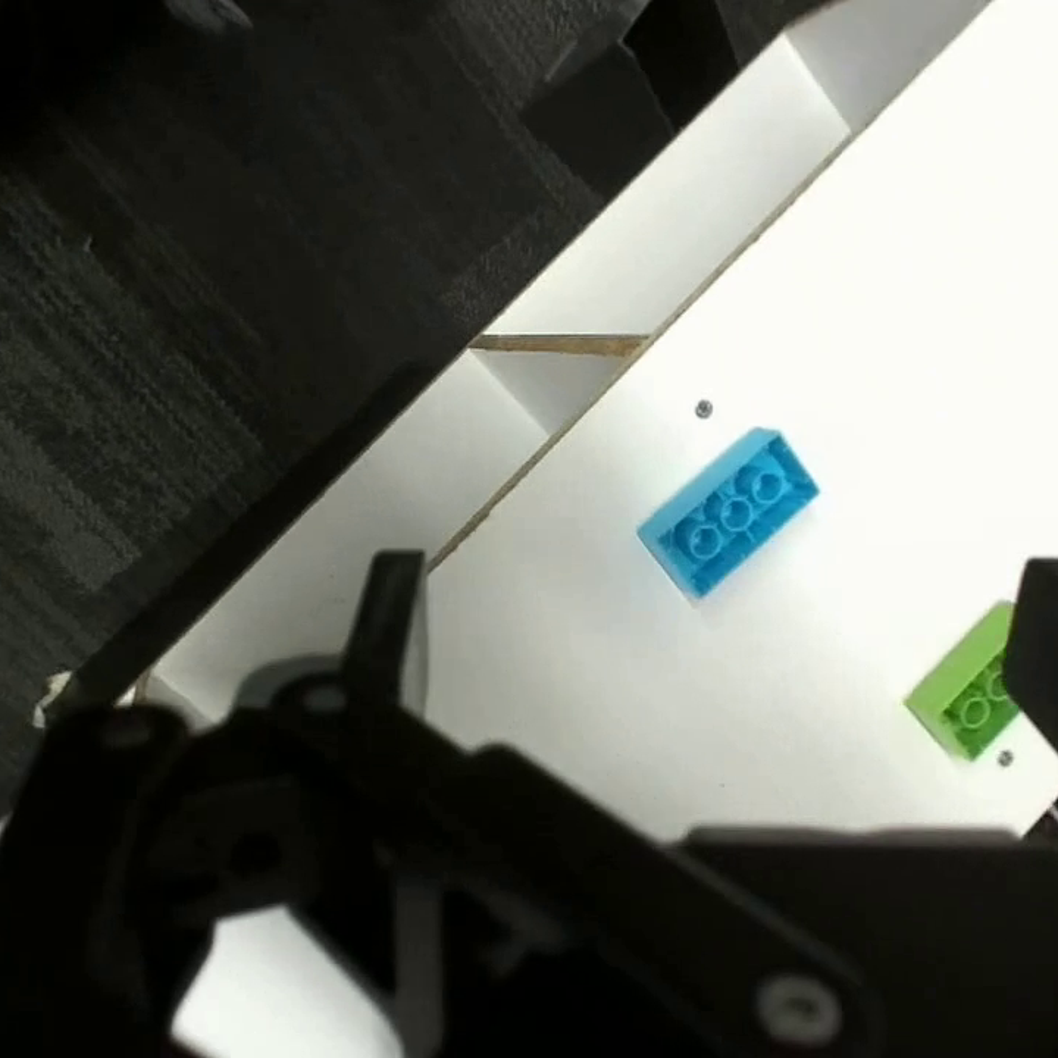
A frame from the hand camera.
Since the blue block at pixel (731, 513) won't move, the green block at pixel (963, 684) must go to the left in the image to meet it.
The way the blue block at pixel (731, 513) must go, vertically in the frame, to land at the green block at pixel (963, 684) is down.
